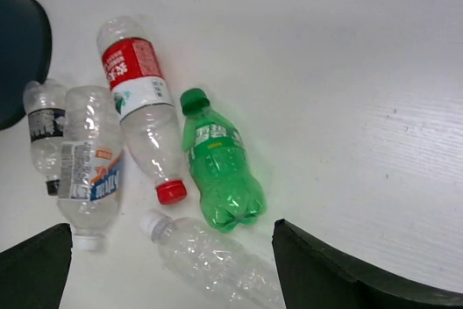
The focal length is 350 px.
the small bottle at <91, 147> lateral side relative to the gripper - left
the small bottle at <91, 147> ahead of fingertips along the gripper's axis - 0.207 m
